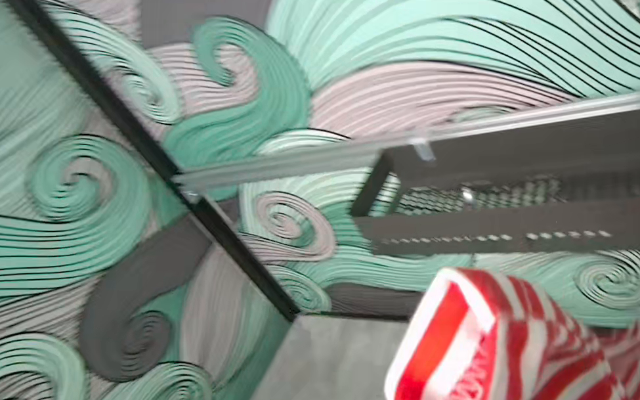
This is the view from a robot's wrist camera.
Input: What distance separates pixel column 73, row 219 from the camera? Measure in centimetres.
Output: 83.4
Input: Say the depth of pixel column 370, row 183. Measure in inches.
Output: 22.2
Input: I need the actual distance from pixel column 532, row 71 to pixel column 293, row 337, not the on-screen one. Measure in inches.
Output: 30.5
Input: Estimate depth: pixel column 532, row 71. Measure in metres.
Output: 0.450
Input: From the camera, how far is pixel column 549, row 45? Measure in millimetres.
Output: 424
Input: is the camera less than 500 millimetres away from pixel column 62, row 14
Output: no
